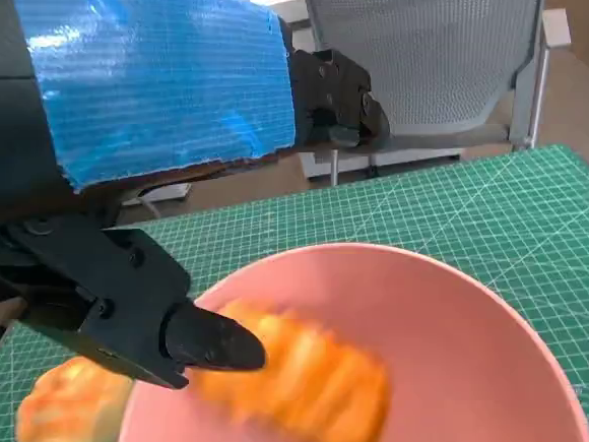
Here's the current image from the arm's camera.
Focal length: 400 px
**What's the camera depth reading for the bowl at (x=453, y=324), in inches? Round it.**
9 in.

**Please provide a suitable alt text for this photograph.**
A dark mechanical gripper with blue tape reaches over a pink bowl containing a blurred orange item.

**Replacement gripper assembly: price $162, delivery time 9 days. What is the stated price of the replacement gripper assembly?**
The stated price of the replacement gripper assembly is $162.

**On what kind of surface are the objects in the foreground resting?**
They are resting on a green mat marked with a grid of pale lines.

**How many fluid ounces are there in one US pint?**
There are 16 US fluid ounces in one US pint.

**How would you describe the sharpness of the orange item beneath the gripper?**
Noticeably blurred

